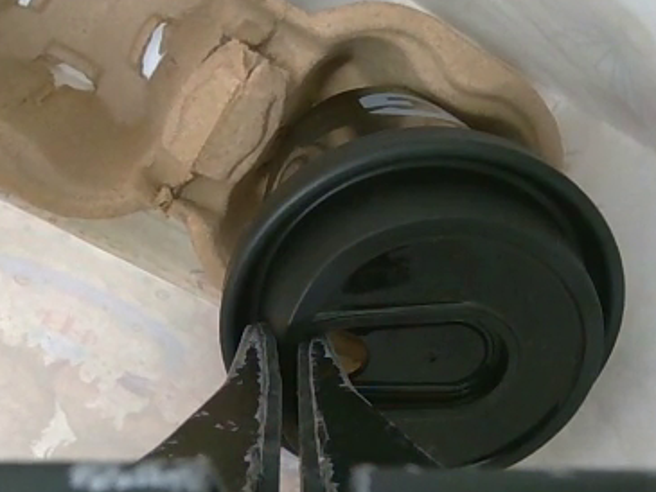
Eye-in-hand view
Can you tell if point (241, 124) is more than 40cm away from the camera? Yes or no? no
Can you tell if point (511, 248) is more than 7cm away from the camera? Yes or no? yes
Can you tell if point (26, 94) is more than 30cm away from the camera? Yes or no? no
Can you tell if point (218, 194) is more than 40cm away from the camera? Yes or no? no
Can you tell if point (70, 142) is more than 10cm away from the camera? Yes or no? yes
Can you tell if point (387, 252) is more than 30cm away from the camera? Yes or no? no
